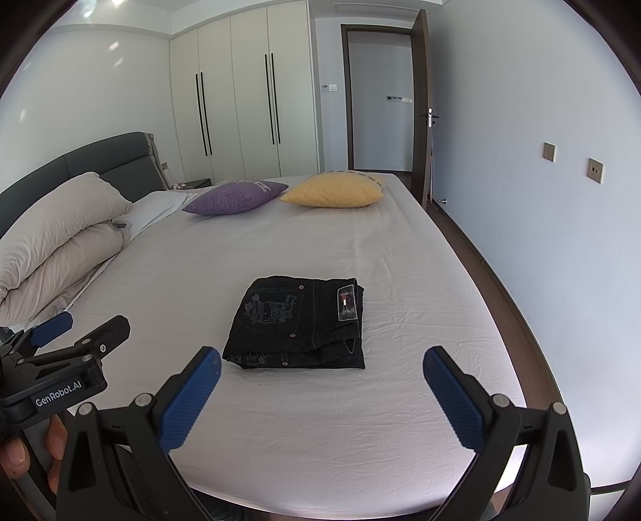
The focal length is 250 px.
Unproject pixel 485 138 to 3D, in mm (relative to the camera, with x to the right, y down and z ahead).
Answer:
(1143, -976, 1234)

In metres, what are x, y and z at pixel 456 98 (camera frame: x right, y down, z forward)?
(1.147, -1.538, 1.451)

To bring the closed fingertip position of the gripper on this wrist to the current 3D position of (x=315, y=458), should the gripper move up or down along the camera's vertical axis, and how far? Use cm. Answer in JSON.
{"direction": "down", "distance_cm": 22.0}

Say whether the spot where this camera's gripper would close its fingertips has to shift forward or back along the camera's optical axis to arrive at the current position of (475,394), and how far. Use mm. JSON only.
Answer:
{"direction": "back", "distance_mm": 59}

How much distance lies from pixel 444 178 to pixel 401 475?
8.005 ft

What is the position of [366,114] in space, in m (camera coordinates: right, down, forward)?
(0.687, -2.553, 3.189)

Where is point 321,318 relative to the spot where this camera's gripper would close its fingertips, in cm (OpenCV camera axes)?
(-0.2, 4.0, 33.1)

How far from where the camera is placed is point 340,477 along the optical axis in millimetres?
253

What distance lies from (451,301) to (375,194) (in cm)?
57.6

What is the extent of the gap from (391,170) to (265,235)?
3.57 m

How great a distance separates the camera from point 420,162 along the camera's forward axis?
2231 millimetres

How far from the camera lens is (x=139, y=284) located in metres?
0.65

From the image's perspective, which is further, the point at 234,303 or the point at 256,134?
the point at 256,134

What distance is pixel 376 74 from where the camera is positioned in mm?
2763

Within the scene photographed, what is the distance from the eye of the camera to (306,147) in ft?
7.20

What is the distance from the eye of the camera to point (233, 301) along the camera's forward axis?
0.57 m

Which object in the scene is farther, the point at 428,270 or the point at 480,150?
the point at 480,150

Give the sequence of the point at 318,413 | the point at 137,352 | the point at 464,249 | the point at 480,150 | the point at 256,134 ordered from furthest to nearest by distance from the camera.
the point at 256,134 > the point at 464,249 > the point at 480,150 > the point at 137,352 > the point at 318,413

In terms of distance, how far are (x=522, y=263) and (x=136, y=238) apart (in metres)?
2.10

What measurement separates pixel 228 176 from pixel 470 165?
233.5 cm

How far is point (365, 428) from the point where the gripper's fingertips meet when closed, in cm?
27.0

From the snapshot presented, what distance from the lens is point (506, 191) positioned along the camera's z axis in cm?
113.5

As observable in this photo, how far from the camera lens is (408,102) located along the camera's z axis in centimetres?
301.4

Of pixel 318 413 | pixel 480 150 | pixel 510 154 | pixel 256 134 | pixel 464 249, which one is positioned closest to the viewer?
pixel 318 413

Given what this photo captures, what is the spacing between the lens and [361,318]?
49.8 centimetres

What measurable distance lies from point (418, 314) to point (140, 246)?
1.14m

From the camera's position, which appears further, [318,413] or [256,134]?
[256,134]
